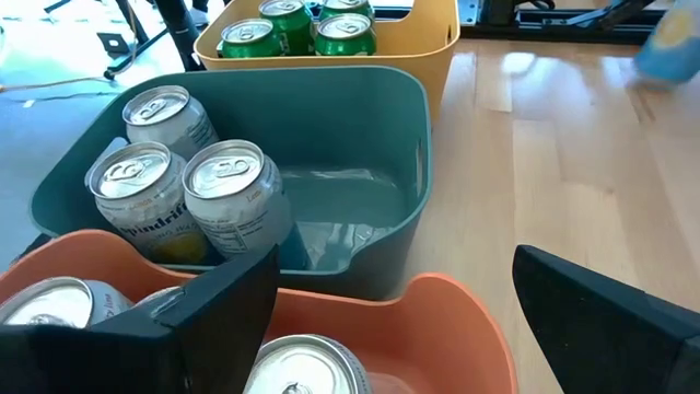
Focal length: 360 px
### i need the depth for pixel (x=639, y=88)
455 millimeters

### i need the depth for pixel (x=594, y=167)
372 millimeters

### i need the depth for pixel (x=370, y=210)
356 millimeters

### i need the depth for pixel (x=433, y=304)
189 millimeters

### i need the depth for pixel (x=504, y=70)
506 millimeters

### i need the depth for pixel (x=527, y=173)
375 millimeters

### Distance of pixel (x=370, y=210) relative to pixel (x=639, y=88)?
399 millimeters

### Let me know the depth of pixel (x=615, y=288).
74 millimeters

